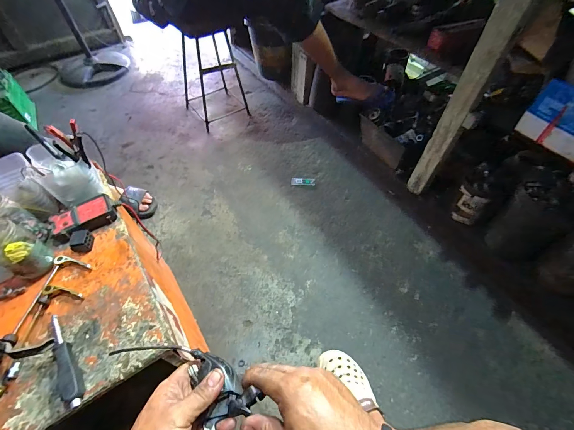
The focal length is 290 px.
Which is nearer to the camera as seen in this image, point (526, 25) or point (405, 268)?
point (526, 25)

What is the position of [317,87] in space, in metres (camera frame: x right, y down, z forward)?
(0.145, -0.613, 1.380)

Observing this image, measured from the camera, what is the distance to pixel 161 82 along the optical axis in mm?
1760

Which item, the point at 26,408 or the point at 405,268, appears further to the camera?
the point at 405,268

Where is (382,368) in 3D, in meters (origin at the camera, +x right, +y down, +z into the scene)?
(0.275, 0.441, 0.826)

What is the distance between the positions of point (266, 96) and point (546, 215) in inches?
55.46

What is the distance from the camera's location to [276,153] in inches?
54.82

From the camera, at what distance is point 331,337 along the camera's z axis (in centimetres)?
88.1

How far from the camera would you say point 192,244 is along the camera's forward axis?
109.1 centimetres

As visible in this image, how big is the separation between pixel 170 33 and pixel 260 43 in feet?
3.126

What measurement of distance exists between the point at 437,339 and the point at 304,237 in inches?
21.12

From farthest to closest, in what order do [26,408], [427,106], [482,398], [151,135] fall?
[151,135] > [427,106] > [482,398] > [26,408]

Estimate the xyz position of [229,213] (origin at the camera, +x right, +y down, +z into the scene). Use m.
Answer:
(-0.233, -0.007, 1.164)

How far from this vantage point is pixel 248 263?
1032mm

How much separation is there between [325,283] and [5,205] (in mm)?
826

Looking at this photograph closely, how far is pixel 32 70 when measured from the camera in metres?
1.855

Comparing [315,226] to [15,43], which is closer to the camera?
[315,226]

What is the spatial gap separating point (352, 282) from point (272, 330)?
1.022 feet

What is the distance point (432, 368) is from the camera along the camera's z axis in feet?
2.758

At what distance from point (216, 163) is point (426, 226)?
94.4 cm

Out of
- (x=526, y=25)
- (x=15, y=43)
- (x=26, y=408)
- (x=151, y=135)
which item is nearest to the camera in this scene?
(x=26, y=408)

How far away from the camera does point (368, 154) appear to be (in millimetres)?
1268

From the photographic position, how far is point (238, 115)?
155.0 centimetres
